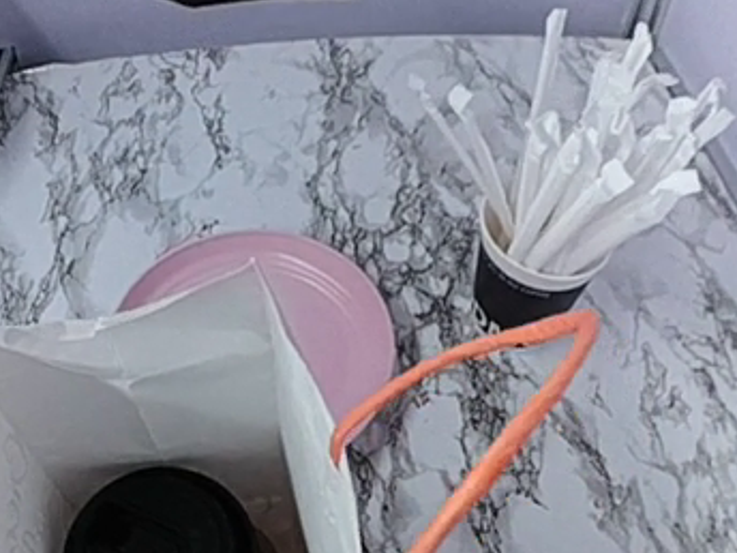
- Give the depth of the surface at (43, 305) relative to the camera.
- Looks like 0.530 meters.
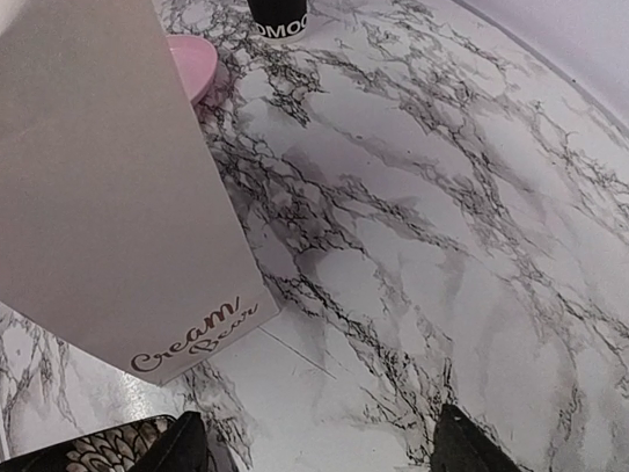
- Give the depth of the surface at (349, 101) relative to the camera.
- Looks like 0.403 meters.
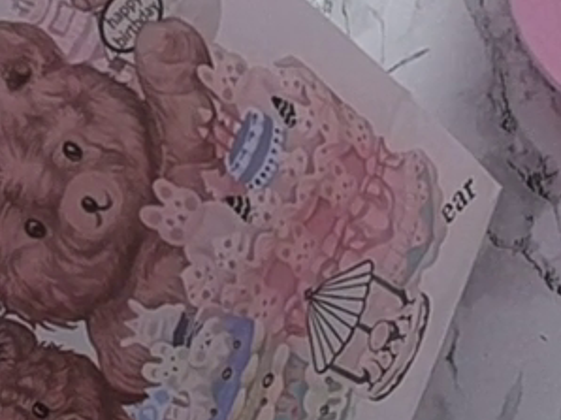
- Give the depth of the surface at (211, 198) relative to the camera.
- Looks like 0.145 meters.
